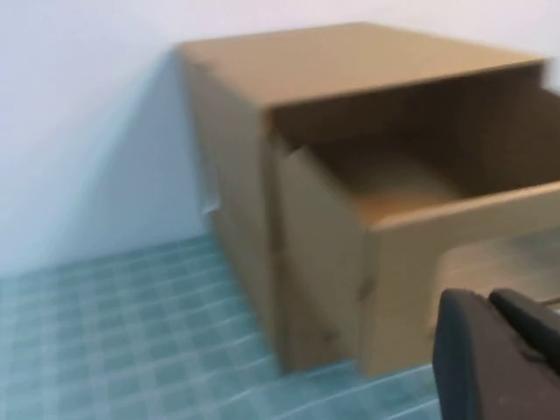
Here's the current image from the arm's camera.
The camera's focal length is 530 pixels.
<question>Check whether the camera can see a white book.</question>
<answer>No.</answer>
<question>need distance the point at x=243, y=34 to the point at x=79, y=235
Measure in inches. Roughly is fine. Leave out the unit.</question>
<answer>14</answer>
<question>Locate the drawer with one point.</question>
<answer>x=402, y=253</answer>
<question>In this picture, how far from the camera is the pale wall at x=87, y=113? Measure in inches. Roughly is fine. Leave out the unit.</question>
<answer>27</answer>
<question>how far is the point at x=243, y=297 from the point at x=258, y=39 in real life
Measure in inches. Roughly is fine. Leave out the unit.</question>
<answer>13</answer>
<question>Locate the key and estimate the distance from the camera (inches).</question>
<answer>No key visible.</answer>
